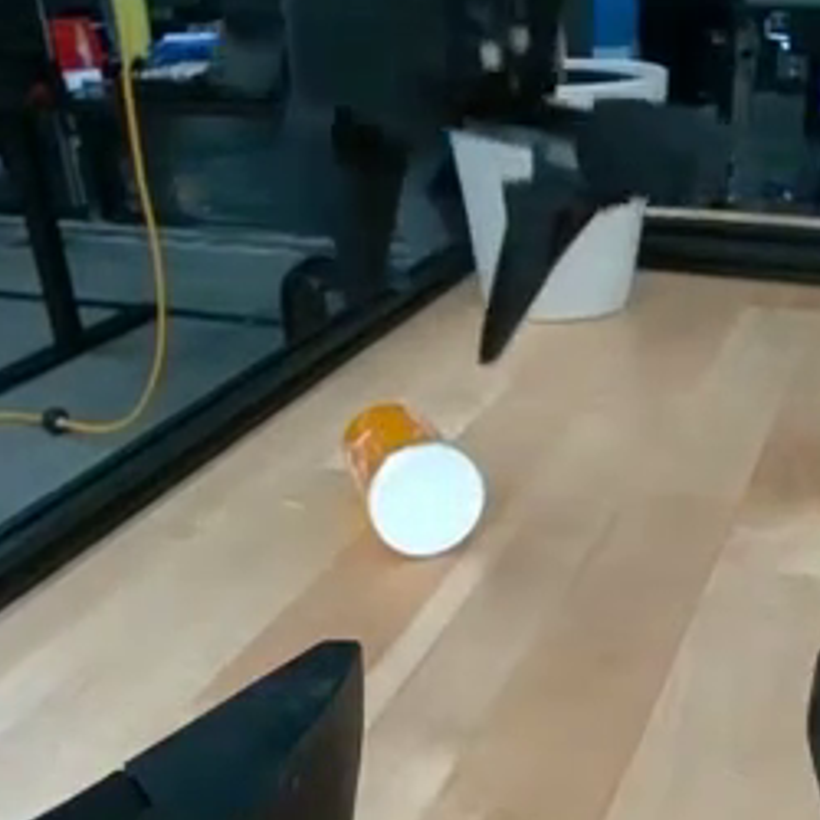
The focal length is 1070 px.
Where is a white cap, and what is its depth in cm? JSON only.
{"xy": [428, 493], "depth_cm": 40.7}
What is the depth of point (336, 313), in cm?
64.5
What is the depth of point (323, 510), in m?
0.456
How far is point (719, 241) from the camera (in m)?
0.748
